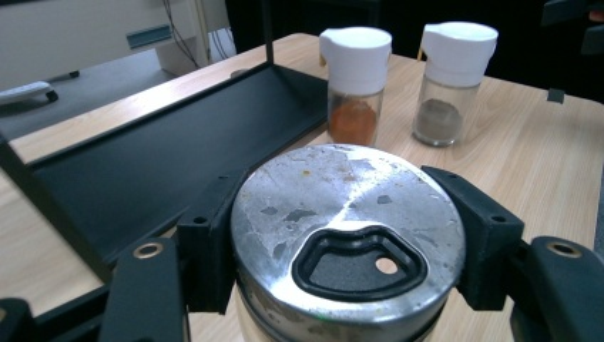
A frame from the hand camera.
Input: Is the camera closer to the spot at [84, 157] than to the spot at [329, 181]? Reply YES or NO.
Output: NO.
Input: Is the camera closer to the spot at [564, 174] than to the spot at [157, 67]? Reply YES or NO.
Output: YES.
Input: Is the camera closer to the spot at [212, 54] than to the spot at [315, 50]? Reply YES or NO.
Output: NO.
